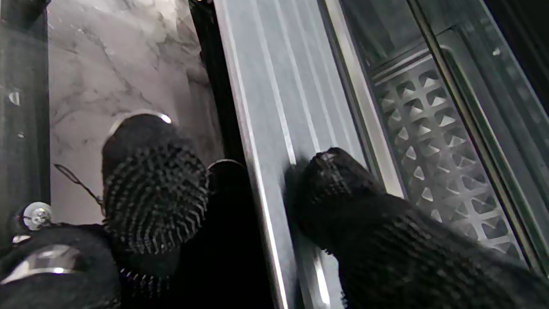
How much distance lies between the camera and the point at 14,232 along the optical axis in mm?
100

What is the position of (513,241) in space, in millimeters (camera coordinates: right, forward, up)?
(180, 280, -67)

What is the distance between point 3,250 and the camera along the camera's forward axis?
0.324 ft

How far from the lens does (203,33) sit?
24.7cm

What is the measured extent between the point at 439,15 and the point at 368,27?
58mm

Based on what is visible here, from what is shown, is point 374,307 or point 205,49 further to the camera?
point 205,49

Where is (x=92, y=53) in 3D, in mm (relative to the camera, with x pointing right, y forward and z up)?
(-104, 195, 57)

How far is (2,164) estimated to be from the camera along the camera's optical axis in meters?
0.110

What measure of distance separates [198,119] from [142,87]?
0.049 m

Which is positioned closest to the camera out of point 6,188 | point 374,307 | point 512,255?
point 374,307

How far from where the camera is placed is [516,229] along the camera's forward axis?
27.3cm

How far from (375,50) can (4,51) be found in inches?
11.73

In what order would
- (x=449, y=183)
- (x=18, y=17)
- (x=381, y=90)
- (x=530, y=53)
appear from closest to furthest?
1. (x=18, y=17)
2. (x=530, y=53)
3. (x=449, y=183)
4. (x=381, y=90)

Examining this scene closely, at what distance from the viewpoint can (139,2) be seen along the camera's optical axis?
253 mm

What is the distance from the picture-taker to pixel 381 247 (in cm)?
7.2

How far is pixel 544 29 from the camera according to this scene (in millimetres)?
156

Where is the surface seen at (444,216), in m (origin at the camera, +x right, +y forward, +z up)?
(0.147, 0.319, -0.055)

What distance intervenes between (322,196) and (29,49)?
5.12 inches

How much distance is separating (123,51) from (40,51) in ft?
0.267

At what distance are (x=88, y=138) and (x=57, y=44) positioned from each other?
0.053 meters

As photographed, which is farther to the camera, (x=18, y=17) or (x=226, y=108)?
(x=226, y=108)

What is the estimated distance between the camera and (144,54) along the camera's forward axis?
9.24 inches

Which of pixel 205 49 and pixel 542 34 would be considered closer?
pixel 542 34
